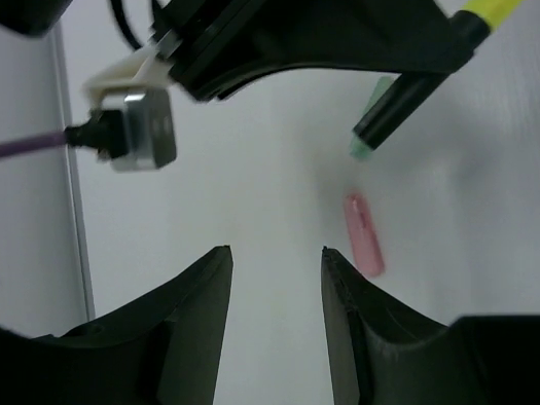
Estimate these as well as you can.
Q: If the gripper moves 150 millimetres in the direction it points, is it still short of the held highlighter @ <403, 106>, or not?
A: No
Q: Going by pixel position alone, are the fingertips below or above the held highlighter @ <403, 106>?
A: Below
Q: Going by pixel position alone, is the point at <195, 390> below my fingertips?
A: Yes
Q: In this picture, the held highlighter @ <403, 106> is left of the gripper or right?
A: Right
